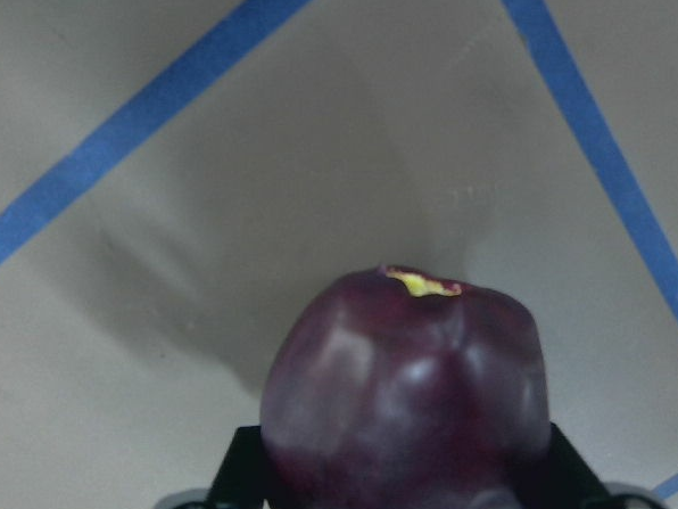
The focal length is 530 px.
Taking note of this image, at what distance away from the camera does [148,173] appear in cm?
14.5

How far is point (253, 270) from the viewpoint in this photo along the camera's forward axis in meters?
0.159

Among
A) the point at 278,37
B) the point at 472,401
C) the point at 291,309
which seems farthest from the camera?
the point at 291,309

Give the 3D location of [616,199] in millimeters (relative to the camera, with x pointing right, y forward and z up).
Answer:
(88, 165, 17)

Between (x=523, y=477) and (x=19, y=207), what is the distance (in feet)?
0.484

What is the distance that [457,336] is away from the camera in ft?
0.373

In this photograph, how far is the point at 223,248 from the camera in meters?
0.156

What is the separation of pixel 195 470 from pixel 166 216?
0.301ft

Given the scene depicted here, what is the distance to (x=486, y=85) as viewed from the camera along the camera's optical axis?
5.79 inches

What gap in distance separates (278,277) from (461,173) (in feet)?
0.207

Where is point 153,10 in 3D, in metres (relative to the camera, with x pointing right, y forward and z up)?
(-0.046, 0.130, 0.060)

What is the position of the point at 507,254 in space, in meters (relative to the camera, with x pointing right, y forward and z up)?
(0.054, 0.168, 0.000)

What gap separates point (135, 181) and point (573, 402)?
168 millimetres

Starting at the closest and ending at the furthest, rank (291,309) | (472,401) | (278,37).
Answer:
1. (472,401)
2. (278,37)
3. (291,309)

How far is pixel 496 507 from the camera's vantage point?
4.81 inches

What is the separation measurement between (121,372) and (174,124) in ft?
0.261

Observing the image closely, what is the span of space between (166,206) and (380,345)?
7.4 cm

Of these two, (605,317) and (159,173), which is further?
(605,317)

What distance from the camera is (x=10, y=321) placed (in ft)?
0.511

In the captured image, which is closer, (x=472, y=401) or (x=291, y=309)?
(x=472, y=401)

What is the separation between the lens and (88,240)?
5.90 inches

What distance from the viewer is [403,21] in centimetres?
13.8
